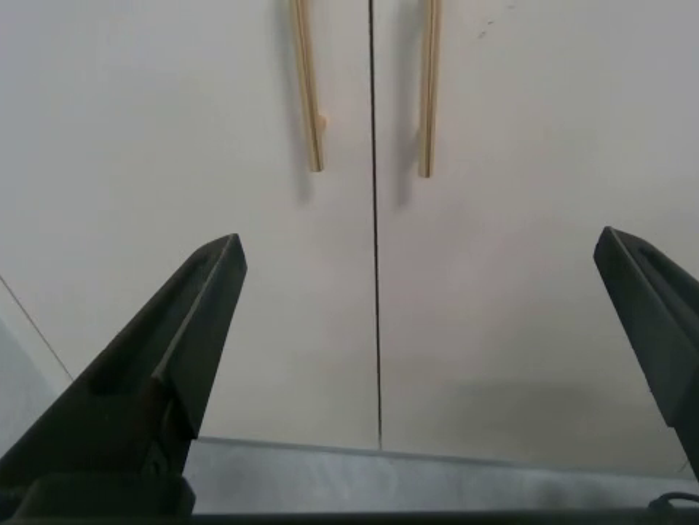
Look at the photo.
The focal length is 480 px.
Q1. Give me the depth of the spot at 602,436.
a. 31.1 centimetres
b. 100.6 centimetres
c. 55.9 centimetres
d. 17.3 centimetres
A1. c

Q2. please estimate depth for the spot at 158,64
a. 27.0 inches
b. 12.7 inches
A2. b

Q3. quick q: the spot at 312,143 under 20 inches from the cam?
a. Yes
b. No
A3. a

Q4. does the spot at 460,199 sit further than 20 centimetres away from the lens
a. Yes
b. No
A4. a

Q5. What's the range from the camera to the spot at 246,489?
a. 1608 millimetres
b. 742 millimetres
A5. b

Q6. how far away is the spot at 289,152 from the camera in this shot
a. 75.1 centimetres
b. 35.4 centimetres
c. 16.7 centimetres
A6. b

